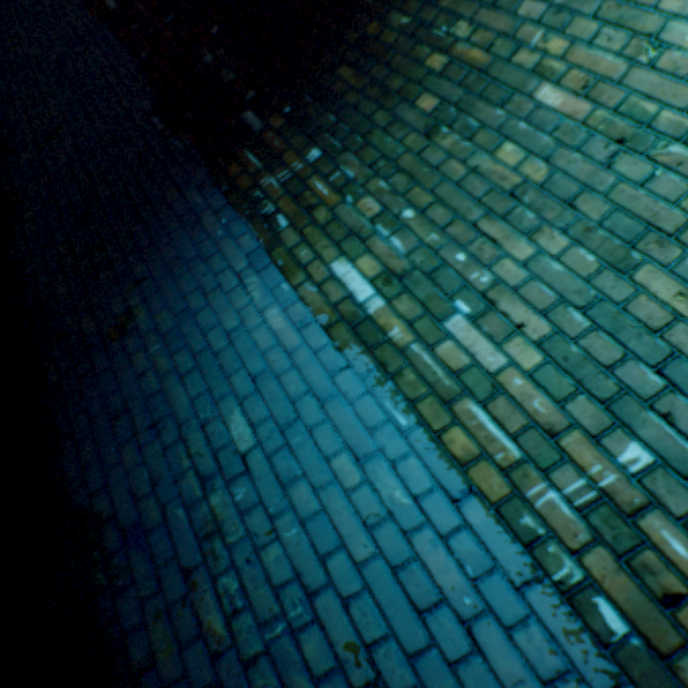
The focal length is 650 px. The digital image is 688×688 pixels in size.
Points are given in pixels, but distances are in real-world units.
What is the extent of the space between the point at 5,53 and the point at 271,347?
5.72m

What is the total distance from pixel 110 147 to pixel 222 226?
5.13ft

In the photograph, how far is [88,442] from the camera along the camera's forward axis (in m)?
2.79

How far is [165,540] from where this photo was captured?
2390mm

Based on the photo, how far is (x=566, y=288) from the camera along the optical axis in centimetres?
245

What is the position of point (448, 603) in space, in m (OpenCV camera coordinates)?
(0.29, 0.76, 1.99)

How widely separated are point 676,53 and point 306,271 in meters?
1.61

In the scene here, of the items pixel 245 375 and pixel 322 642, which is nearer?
pixel 322 642

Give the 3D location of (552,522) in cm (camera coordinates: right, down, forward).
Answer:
(59, 52, 204)

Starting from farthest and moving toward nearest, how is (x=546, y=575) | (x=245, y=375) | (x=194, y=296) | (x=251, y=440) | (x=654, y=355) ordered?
(x=194, y=296) > (x=245, y=375) > (x=251, y=440) > (x=654, y=355) > (x=546, y=575)

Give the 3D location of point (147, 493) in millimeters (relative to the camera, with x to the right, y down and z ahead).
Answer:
(-799, 599, 2538)

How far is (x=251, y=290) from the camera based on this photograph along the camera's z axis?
3044 mm

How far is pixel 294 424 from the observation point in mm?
2526

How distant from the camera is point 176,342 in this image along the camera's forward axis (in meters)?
3.00

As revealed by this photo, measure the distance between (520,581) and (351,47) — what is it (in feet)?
9.97

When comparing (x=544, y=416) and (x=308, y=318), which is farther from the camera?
(x=308, y=318)

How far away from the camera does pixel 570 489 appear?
208 centimetres

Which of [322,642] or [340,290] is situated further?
[340,290]

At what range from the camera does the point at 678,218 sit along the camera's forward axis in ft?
7.75

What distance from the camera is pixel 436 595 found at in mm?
2016

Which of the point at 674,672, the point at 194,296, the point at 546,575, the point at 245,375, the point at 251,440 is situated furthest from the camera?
the point at 194,296

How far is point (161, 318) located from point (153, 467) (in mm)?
832

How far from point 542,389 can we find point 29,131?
462 centimetres
